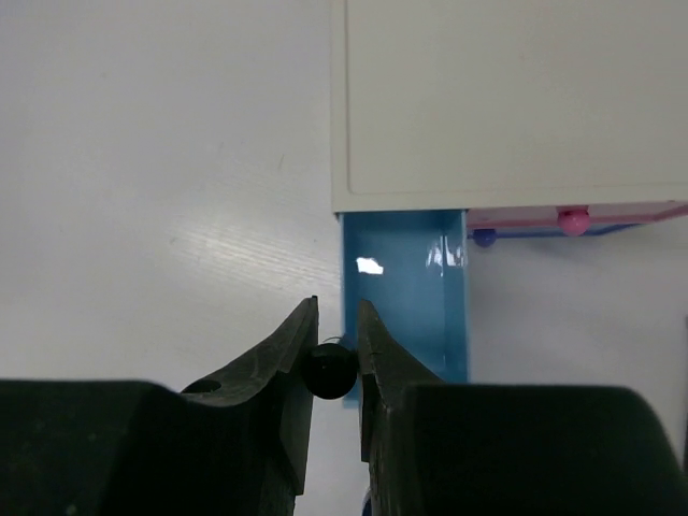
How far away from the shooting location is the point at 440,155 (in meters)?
0.246

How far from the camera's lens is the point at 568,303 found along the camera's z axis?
15.13 inches

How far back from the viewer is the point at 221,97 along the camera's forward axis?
430 mm

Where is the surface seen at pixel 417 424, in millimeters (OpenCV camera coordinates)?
(5, 13, 32)

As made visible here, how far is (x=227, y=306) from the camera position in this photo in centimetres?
40.6

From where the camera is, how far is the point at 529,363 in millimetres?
381

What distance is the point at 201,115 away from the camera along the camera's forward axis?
0.429m

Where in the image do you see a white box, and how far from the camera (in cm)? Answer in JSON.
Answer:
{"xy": [506, 96], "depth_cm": 24.7}

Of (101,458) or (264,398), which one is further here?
(264,398)

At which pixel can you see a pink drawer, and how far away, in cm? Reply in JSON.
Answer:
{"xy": [602, 215], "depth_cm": 27.5}

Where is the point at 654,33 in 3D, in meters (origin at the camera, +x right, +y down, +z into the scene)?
(0.175, -0.129, 0.243)

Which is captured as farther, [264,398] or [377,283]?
[377,283]

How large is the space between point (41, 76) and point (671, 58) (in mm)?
562

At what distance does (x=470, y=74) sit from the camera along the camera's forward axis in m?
0.250

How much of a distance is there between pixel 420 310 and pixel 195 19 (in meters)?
0.389

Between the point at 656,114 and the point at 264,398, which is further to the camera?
the point at 656,114

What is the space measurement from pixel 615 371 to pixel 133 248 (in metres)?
0.470

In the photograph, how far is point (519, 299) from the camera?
388mm

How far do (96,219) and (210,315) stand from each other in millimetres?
156
